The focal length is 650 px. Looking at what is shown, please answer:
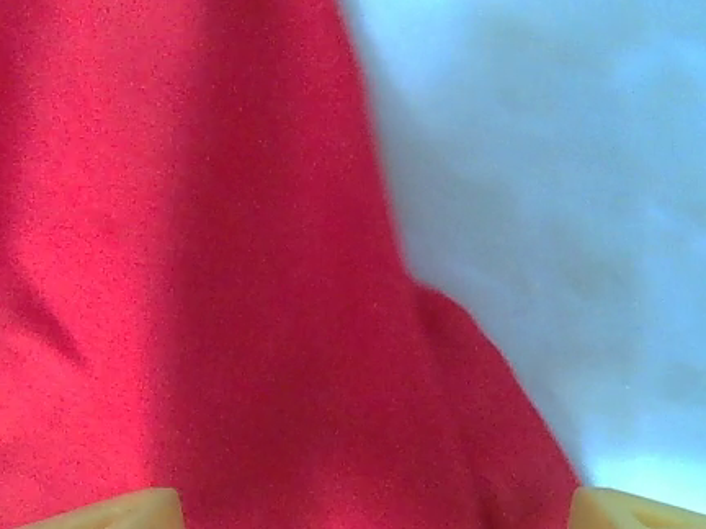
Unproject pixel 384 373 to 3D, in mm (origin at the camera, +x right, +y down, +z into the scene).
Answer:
(6, 21, 123)

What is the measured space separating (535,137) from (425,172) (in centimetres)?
2.1

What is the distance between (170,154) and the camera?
12.9cm

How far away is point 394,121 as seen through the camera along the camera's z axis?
123 mm

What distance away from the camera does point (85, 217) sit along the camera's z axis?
0.442 ft

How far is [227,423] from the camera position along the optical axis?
5.05 inches

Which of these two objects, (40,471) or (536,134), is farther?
(40,471)

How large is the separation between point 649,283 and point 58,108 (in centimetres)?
12.2

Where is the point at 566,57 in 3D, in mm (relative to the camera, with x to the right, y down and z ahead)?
(39, -37, 115)

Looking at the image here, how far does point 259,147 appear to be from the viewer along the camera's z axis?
127mm

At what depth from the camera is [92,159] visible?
13.4 centimetres

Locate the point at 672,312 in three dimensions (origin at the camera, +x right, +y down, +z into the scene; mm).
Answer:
(58, 9, 114)

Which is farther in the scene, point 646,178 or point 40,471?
point 40,471

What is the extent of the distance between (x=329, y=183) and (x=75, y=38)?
0.199 feet

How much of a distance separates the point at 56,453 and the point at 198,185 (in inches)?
2.62

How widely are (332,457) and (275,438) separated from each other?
1.2 cm

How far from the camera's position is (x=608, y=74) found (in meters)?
0.11

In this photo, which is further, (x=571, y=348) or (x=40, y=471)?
(x=40, y=471)

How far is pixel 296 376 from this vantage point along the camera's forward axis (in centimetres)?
12.7

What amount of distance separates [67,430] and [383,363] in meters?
0.07

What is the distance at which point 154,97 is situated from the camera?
13.0 cm
